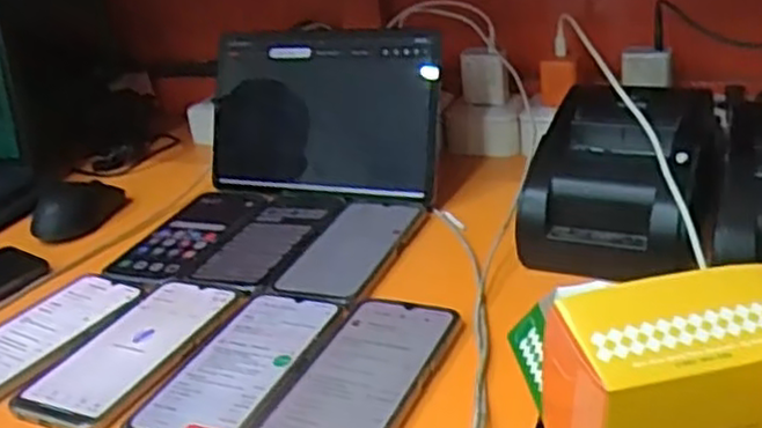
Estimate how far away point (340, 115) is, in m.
0.796
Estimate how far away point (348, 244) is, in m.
0.685
